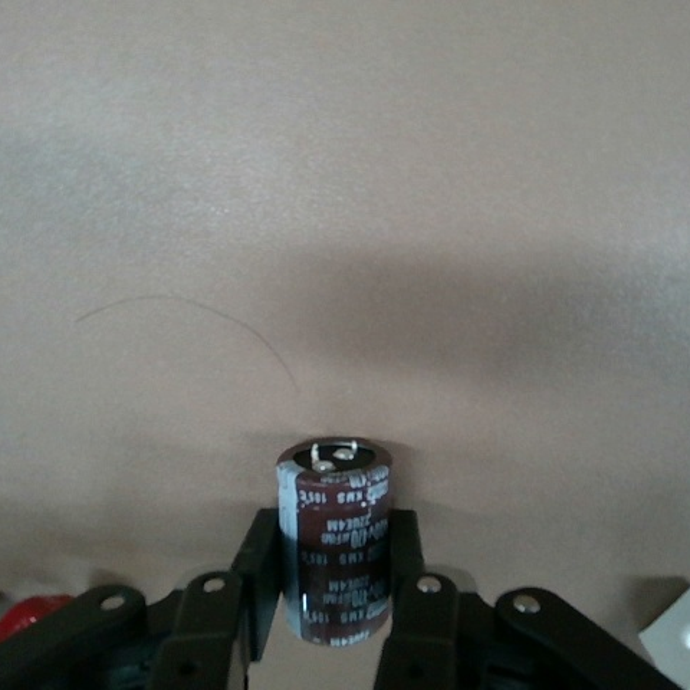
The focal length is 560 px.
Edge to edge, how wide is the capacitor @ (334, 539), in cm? Probably around 2.7 cm.
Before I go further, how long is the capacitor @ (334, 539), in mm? About 53 mm.
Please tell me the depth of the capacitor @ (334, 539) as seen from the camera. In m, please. Maybe 0.136 m.
